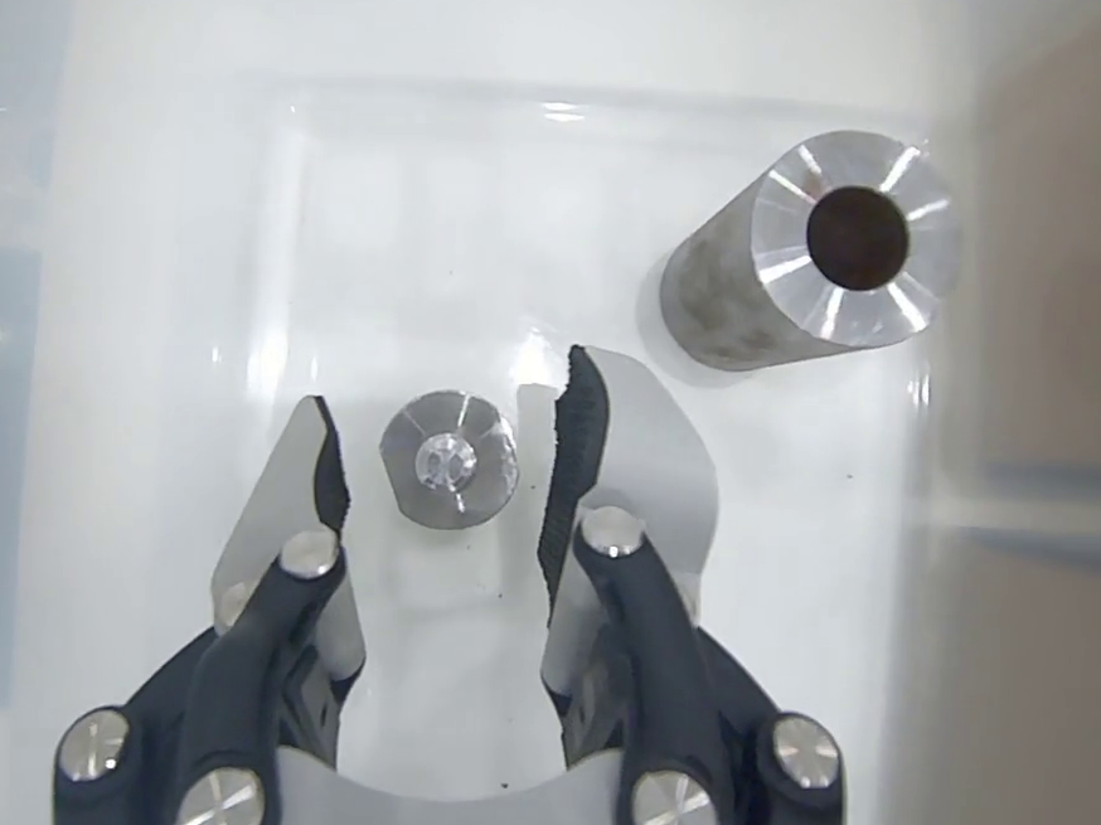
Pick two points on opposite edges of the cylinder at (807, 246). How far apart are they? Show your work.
Physical span ≈ 3.6 cm
Edge pixels: (790, 150), (826, 354)
Span in the image = √((826 − 790)² + (354 − 150)²) = 207 px
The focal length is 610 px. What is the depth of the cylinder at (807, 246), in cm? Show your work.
Distance from the camera = focal length × physical span / span in the image = 610 × 3.6 / 207 = 10.6 cm
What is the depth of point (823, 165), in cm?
10.0
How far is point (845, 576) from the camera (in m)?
0.148
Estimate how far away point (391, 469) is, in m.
0.103
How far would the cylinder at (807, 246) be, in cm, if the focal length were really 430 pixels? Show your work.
Distance from the camera = focal length × physical span / span in the image = 430 × 3.6 / 207 = 7.5 cm
